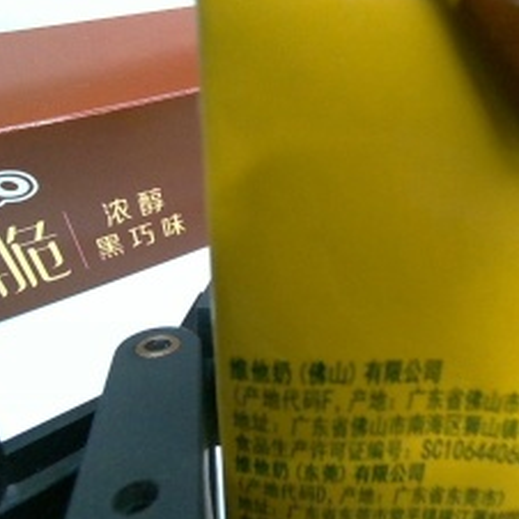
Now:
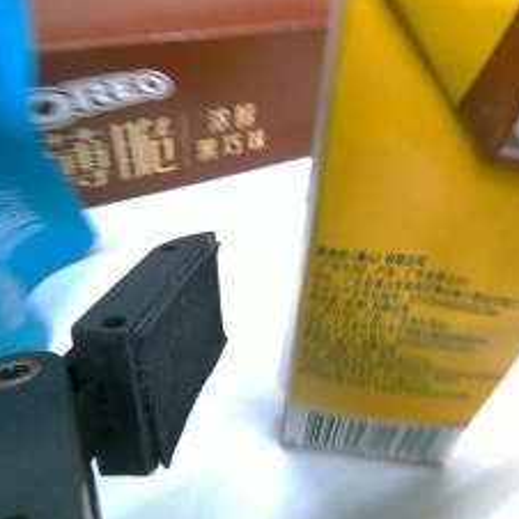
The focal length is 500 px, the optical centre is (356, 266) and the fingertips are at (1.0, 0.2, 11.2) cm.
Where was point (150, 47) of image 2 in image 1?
out of view
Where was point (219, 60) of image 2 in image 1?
[102, 145]
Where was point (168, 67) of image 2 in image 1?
[31, 164]
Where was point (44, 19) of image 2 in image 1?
out of view
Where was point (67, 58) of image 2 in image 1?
out of view
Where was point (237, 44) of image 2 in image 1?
[124, 121]
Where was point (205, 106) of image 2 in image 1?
[97, 200]
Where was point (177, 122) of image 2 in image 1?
[61, 223]
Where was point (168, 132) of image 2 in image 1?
[47, 235]
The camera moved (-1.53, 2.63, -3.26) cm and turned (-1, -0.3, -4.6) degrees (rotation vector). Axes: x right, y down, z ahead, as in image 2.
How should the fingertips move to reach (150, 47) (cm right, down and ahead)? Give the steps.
Same point in image 1: out of view, so can't triangulate
Depth ≈ 13.4 cm
Right of the camera = (x − centre x) × depth ÷ focal length = (150 − 356) × 13.4 ÷ 500 = -5.5 cm
Down from the camera = (y − centre y) × depth ÷ focal length = (47 − 266) × 13.4 ÷ 500 = -5.9 cm
From the fingertips = (right, down, depth) − fingertips = (-5.5, -5.9, 13.4) − (1.0, 0.2, 11.2) = (-6.5, -6.1, 2.2) cm
Between the fingers? no
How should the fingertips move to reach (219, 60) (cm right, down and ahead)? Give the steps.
Same point in image 1: (102, 145)
Lens distortion: small
Without the rotation = (102, 145) rotated by (1, 0.3, 4.6) degrees = (115, 116)
Disparity in x = 115 − 219 = -104 px
Pixels from centre = 115 − 356 = -241 px
Depth = (focal length × move right − pixels from centre × move ahead) ÷ disparity = (500 × (-1.53) − (-241) × (-3.26)) ÷ (-104) = (-765 − 785.66) ÷ (-104) = -1550.66 ÷ (-104) = 14.9 cm
Right of the camera = (x − centre x) × depth ÷ focal length = (219 − 356) × 14.9 ÷ 500 = -4.1 cm
Down from the camera = (y − centre y) × depth ÷ focal length = (60 − 266) × 14.9 ÷ 500 = -6.1 cm
From the fingertips = (right, down, depth) − fingertips = (-4.1, -6.1, 14.9) − (1.0, 0.2, 11.2) = (-5.1, -6.3, 3.7) cm
Between the fingers? no
